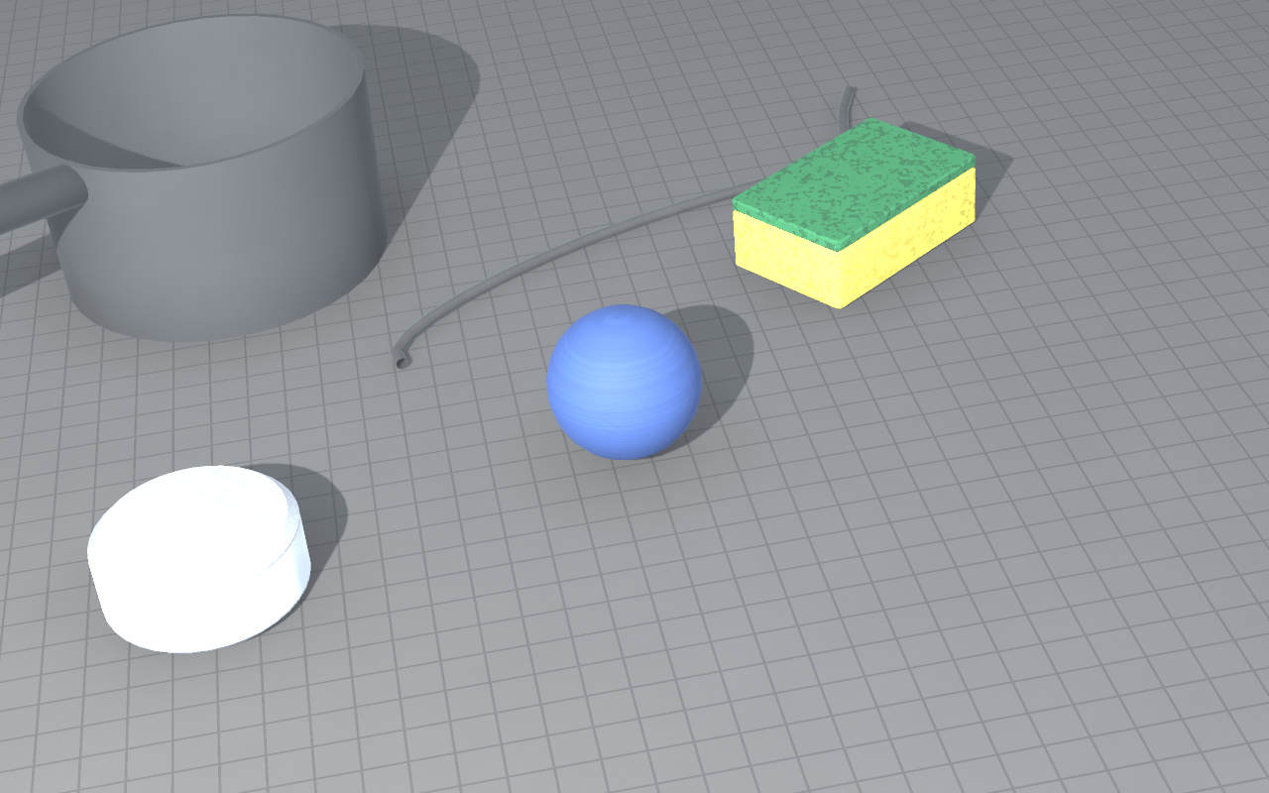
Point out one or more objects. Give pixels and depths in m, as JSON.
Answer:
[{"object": "can", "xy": [199, 559], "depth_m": 0.821}, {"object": "sponge", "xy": [854, 211], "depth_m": 0.993}]

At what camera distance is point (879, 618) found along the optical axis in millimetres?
814

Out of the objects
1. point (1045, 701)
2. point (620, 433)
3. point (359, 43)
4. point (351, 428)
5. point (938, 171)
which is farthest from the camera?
point (359, 43)

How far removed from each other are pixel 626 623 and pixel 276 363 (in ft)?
0.862

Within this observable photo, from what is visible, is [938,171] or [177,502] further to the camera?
[938,171]

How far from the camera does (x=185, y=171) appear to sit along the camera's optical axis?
3.160ft

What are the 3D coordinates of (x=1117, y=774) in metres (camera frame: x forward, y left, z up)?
(0.736, -0.169, -0.132)

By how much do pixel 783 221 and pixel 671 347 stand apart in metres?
0.141

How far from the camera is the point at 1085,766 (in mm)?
740

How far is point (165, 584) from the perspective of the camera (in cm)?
81.1

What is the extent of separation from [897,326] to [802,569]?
18.0cm

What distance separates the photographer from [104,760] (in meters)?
0.784

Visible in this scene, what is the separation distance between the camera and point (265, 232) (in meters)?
0.993

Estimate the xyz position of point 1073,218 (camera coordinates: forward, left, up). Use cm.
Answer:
(104.6, -21.8, 8.8)

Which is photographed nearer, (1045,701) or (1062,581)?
(1045,701)

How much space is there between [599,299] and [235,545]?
26.1 cm

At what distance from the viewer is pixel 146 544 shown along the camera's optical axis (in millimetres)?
832

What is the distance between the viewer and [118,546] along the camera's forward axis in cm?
83.2
